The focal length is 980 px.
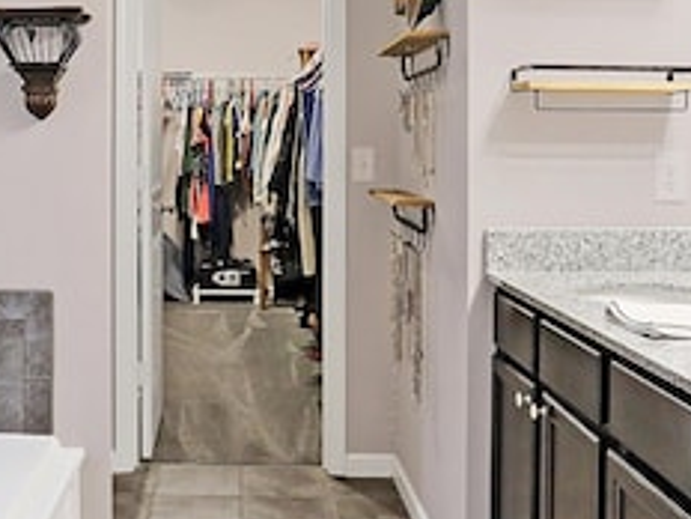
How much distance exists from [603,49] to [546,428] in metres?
0.99

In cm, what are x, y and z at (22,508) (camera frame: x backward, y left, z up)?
(-213, 71, -54)

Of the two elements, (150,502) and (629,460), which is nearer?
(629,460)

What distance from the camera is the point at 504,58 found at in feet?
8.29

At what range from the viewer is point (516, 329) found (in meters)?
2.40

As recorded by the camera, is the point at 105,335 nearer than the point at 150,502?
Yes

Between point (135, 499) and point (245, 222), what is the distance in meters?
4.10

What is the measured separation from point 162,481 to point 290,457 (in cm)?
55

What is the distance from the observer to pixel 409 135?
3395mm

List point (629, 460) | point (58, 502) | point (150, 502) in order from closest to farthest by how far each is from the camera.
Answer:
1. point (629, 460)
2. point (58, 502)
3. point (150, 502)

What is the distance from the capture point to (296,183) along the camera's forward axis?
21.0 ft

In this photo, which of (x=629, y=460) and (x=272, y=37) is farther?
(x=272, y=37)

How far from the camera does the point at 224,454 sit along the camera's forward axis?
4.00 meters

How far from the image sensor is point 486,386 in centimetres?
263

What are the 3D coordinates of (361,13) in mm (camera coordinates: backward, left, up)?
(-3607, -57, 921)

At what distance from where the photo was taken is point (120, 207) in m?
3.53

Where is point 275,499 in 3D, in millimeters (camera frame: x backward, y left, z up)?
(-3544, 258, -831)

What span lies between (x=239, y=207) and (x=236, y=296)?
0.67 m

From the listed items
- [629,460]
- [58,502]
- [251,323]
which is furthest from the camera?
[251,323]

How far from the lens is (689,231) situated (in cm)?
263

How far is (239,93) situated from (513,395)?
527cm

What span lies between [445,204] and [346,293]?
3.34ft

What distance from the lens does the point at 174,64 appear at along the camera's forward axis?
7503mm
